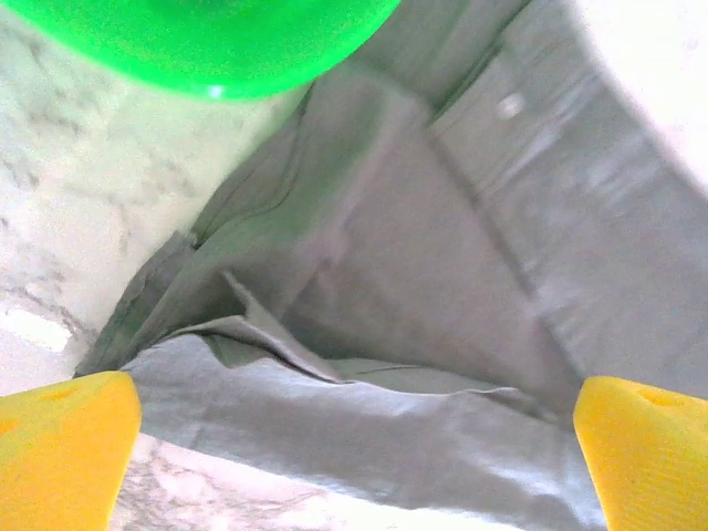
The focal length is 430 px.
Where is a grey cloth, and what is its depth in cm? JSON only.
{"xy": [460, 238], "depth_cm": 26.9}
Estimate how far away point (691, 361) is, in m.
0.375
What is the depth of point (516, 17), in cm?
24.0
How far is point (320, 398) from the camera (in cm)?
25.5
